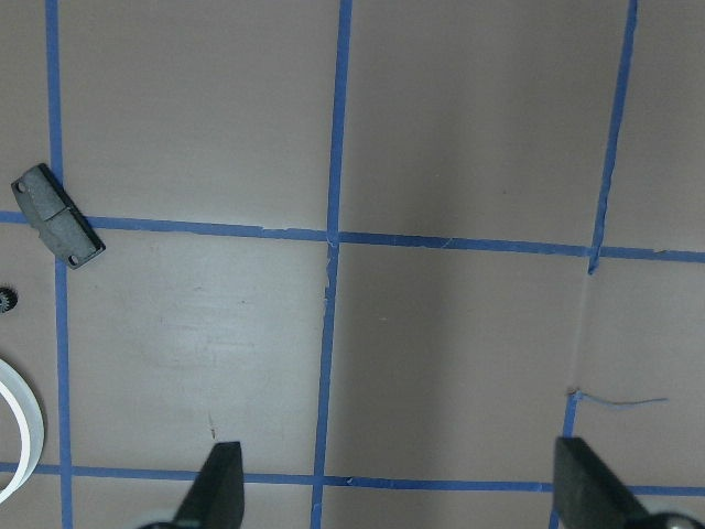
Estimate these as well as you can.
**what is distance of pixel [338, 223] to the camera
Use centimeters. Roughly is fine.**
46 centimeters.

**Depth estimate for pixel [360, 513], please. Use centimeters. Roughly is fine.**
51 centimeters.

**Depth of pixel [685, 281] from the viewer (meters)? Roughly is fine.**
0.48 meters.

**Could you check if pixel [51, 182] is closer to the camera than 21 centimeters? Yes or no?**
No.

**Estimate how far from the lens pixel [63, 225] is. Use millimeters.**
437 millimeters.

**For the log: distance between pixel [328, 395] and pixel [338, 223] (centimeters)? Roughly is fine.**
16 centimeters.

